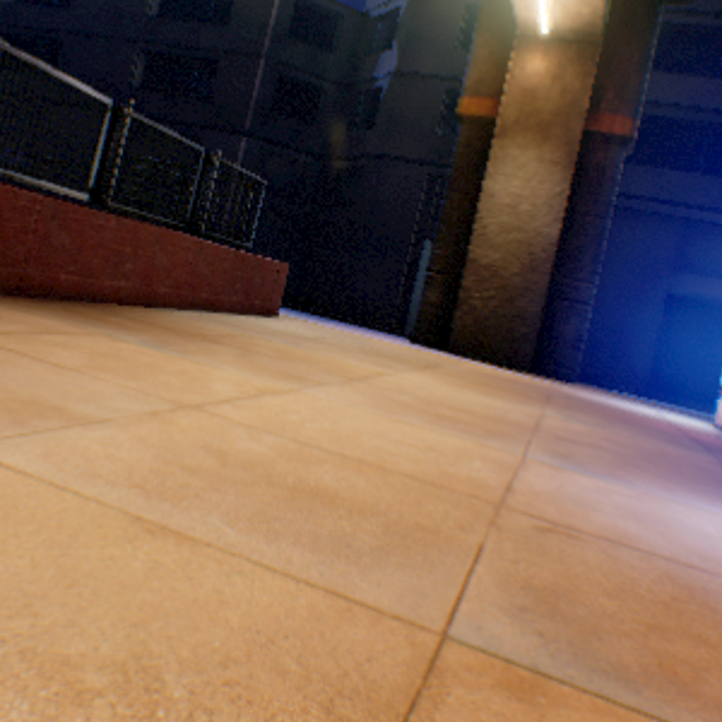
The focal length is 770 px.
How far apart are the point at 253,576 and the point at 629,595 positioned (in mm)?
1282

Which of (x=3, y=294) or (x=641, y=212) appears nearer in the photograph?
(x=3, y=294)

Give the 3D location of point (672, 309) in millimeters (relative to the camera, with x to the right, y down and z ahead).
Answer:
(10477, -1954, 27355)

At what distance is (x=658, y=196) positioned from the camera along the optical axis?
951 inches

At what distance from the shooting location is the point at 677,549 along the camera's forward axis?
3403 mm

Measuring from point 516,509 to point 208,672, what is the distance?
6.98 ft

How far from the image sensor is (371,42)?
28548 millimetres

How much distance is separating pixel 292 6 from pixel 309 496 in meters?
28.5

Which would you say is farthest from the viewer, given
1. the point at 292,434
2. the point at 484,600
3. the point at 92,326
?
the point at 92,326

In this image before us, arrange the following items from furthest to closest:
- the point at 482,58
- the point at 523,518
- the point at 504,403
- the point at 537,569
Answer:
1. the point at 482,58
2. the point at 504,403
3. the point at 523,518
4. the point at 537,569

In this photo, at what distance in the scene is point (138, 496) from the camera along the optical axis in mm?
2258

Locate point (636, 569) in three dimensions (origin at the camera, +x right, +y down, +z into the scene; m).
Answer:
(0.94, 0.70, 2.94)

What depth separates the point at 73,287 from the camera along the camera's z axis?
290 inches

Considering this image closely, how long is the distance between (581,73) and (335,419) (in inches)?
460

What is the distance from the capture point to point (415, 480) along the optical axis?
11.2 ft

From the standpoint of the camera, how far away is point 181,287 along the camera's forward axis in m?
9.46

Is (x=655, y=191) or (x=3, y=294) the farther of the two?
(x=655, y=191)

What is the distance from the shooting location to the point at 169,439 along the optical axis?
3.01 meters

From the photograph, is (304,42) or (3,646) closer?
(3,646)

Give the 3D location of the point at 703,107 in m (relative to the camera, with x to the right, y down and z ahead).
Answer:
(10.41, -7.87, 23.73)

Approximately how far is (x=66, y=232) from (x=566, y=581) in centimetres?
592

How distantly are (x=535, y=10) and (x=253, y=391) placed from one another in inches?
434

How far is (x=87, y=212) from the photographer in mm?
7235
